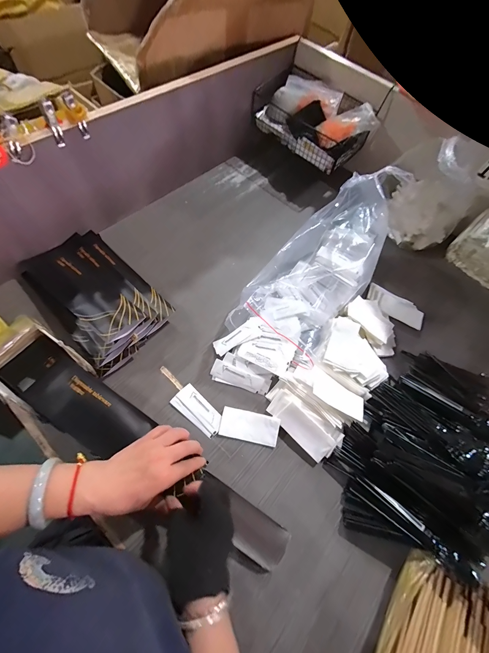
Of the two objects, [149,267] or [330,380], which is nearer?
[330,380]

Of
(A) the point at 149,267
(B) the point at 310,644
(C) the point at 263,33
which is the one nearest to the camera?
(B) the point at 310,644

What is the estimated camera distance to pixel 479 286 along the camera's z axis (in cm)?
64.7

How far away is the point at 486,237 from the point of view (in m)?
0.565

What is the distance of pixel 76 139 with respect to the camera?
0.447 m

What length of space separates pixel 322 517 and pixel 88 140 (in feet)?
2.399

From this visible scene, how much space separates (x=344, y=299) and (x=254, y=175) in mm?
449

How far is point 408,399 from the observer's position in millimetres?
458

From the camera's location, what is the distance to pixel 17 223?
562 millimetres

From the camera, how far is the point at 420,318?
56.8cm

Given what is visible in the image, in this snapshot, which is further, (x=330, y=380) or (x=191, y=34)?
(x=191, y=34)

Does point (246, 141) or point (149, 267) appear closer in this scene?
point (149, 267)

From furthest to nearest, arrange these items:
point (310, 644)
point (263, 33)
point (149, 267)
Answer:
1. point (263, 33)
2. point (149, 267)
3. point (310, 644)

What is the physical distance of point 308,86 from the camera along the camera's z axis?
24.67 inches

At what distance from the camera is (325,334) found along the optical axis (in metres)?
0.496

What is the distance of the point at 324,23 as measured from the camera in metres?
1.470

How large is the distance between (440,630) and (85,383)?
573 millimetres

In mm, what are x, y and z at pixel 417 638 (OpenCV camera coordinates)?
(213, 385, 328)

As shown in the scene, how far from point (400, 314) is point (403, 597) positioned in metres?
0.455

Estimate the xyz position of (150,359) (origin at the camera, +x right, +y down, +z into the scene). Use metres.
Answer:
(-0.170, 0.060, 0.481)

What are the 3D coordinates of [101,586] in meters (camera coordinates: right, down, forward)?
(-0.123, 0.224, 0.229)

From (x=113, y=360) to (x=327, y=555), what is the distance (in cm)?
44.5

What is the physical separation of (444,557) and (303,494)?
7.44 inches
